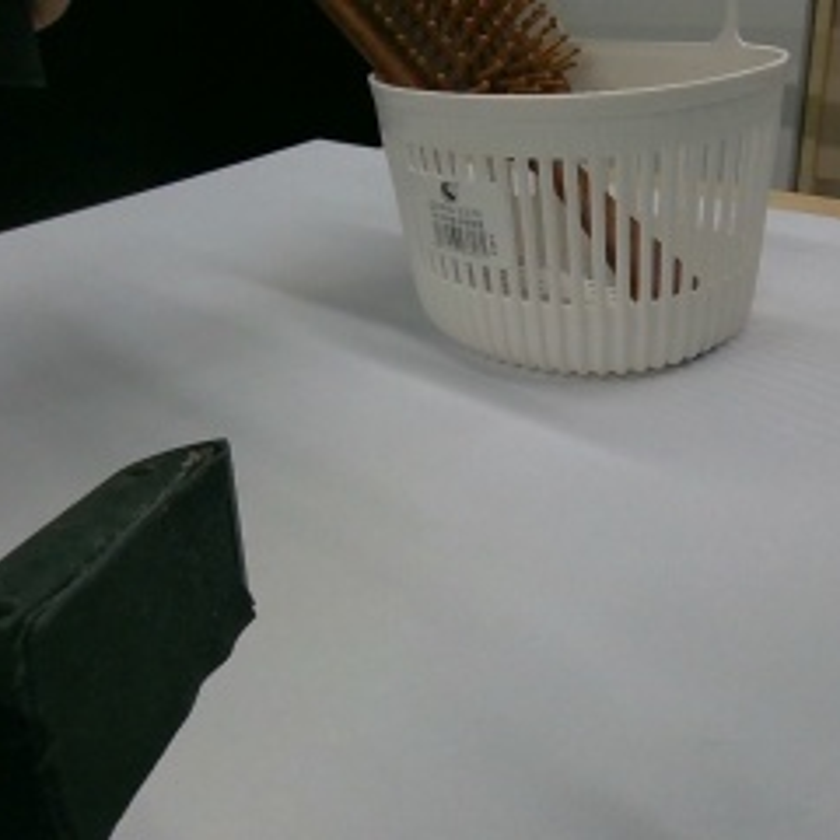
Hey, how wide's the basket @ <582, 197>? Approximately 13.4 centimeters.
